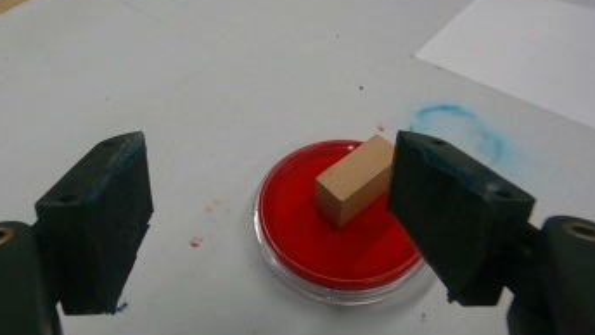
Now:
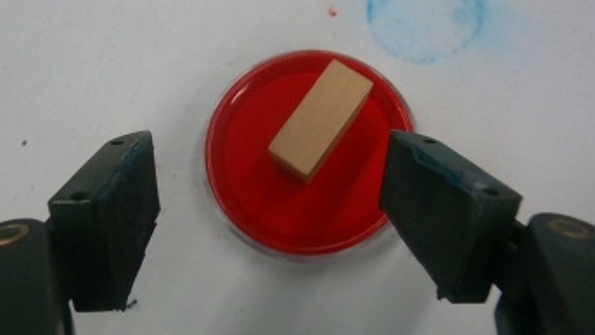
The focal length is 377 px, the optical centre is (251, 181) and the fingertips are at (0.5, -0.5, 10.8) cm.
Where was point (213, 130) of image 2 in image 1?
[270, 178]
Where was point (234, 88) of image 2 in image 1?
[294, 154]
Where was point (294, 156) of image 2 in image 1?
[334, 187]
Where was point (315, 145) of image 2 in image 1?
[352, 183]
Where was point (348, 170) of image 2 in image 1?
[377, 225]
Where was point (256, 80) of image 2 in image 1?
[313, 151]
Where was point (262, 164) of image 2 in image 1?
[304, 209]
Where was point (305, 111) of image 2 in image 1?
[348, 161]
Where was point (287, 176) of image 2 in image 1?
[324, 220]
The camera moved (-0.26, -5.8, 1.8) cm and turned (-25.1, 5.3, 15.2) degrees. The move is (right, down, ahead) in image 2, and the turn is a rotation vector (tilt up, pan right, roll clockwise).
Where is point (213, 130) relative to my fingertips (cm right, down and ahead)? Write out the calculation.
Match in image 1: (270, 178)
Lens distortion: small
With the camera's turn undone = (270, 178) rotated by (25.1, -5.3, -15.2) degrees = (210, 2)
Shift in y = 2 − 130 = -128 px
Pixels from centre = 2 − 181 = -179 px
Depth = (focal length × move down − pixels from centre × move ahead) / shift = (377 × (-5.8) − (-179) × 1.8) / (-128) = (-2186.6 − (-322.2)) / (-128) = -1864.4 / (-128) = 14.6 cm
Right of the camera = (x − centre x) × depth / focal length = (213 − 251) × 14.6 / 377 = -1.5 cm
Down from the camera = (y − centre y) × depth / focal length = (130 − 181) × 14.6 / 377 = -2.0 cm
From the fingertips = (right, down, depth) − fingertips = (-1.5, -2.0, 14.6) − (0.5, -0.5, 10.8) = (-2.0, -1.5, 3.8) cm
Would the fingertips close on that exact spot? no
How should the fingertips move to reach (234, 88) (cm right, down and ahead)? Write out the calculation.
Match in image 1: (294, 154)
Lens distortion: small
With the camera's turn undone = (294, 154) rotated by (25.1, -5.3, -15.2) degrees = (228, -35)
Shift in y = -35 − 88 = -123 px
Pixels from centre = -35 − 181 = -216 px
Depth = (focal length × move down − pixels from centre × move ahead) / shift = (377 × (-5.8) − (-216) × 1.8) / (-123) = (-2186.6 − (-388.8)) / (-123) = -1797.8 / (-123) = 14.6 cm
Right of the camera = (x − centre x) × depth / focal length = (234 − 251) × 14.6 / 377 = -0.7 cm
Down from the camera = (y − centre y) × depth / focal length = (88 − 181) × 14.6 / 377 = -3.6 cm
From the fingertips = (right, down, depth) − fingertips = (-0.7, -3.6, 14.6) − (0.5, -0.5, 10.8) = (-1.2, -3.1, 3.8) cm
Would the fingertips close on that exact spot? no
